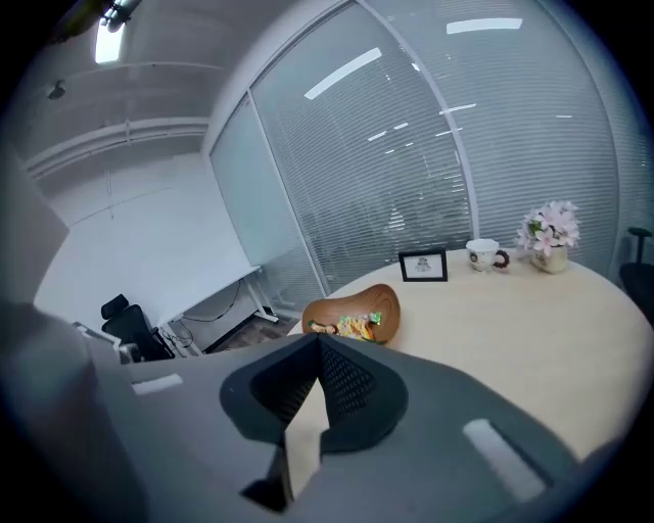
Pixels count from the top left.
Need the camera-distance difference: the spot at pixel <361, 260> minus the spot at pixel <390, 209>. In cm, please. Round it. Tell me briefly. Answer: The spot at pixel <361, 260> is farther by 24 cm.
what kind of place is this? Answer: an office with glass partition walls
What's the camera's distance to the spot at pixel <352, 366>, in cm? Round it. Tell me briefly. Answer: Approximately 6 cm.
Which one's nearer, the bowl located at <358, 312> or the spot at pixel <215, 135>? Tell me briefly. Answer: I'd say the bowl located at <358, 312>.
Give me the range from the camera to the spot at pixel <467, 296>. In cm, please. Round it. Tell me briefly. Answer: It's roughly 32 cm from the lens.
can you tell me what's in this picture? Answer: a fisheye view from a gripper over a light table holding a brown bowl with colourful wrapped items in it, a small framed picture, a white patterned cup and a pot of pink flowers, with a desk and chair in the background.
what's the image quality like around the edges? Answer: the view is warped by a fisheye lens and fades to black in the corners.
